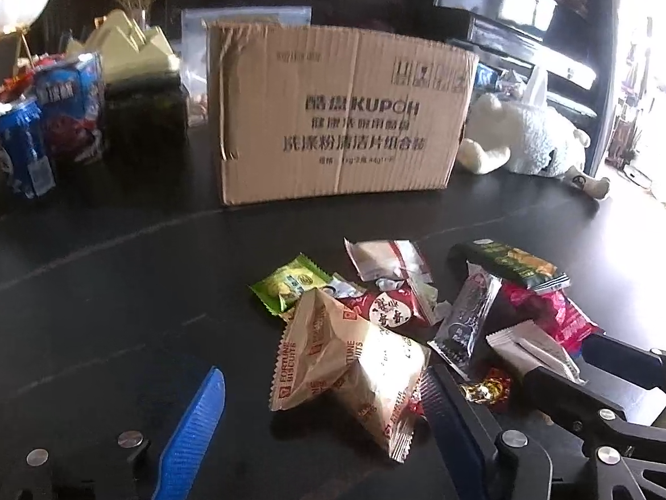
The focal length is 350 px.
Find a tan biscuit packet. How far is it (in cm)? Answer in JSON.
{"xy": [334, 351], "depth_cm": 15.3}
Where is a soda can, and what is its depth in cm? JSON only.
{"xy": [34, 181], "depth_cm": 26.1}
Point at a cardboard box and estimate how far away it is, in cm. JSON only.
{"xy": [313, 109], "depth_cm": 25.0}
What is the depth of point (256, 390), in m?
0.173
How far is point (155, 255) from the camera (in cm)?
23.9
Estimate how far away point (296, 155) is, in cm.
27.3
